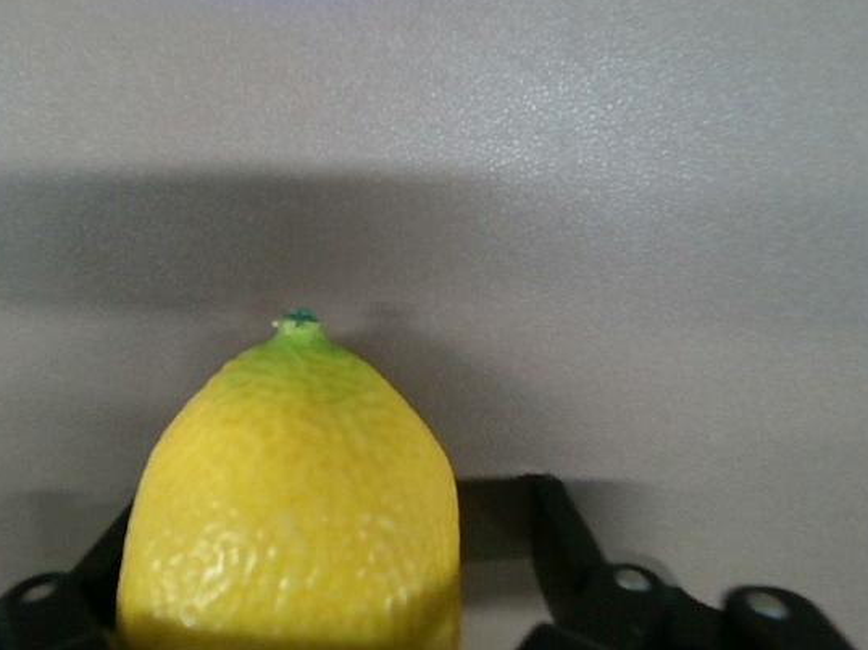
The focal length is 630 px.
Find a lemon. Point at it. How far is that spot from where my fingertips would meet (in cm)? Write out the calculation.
Where the fingertips would meet: at (356, 492), depth ≈ 16.4 cm
Lemon: at (294, 520), depth ≈ 9.1 cm
Ahead = object depth − fingertip depth = 9.1 − 16.4 = -7.3 cm
Right of the fingertips ≈ -0.4 cm
Down from the fingertips ≈ -2.3 cm
Distance = √(ahead² + right² + down²) = √((-7.3)² + (-0.4)² + (-2.3)²) = 7.7 cm
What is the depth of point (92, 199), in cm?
13.4
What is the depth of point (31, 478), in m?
0.143
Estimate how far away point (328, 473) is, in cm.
9.5
